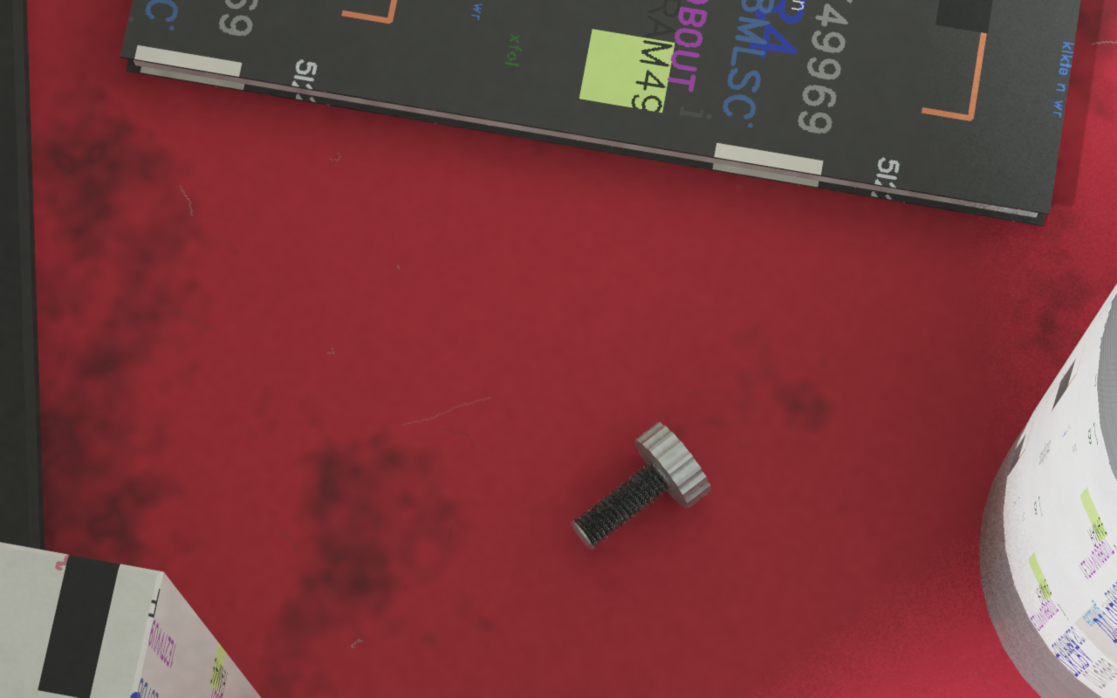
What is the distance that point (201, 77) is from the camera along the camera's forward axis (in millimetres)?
687

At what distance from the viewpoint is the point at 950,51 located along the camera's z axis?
26.67 inches

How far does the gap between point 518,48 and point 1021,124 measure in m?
0.12

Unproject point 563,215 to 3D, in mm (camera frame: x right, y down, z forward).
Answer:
(1, -30, 679)

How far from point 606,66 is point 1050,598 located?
16.8cm

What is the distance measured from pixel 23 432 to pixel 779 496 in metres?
0.17

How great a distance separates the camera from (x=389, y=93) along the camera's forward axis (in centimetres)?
67.6

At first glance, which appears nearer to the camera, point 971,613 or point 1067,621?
point 1067,621

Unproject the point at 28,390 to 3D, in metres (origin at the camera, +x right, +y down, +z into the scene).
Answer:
(-0.118, 0.009, 0.660)

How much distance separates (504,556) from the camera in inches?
25.96

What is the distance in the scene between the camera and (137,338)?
0.67 m

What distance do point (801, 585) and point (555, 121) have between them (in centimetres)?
11.9

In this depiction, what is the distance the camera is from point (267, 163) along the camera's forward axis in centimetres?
68.3

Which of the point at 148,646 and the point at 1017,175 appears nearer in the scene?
the point at 148,646

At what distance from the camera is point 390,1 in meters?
0.68

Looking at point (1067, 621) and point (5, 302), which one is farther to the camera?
point (5, 302)

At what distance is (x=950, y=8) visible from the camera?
0.68 m

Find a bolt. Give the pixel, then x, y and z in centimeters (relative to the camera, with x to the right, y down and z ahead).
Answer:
[646,485], at (1.9, 3.0, 65.0)
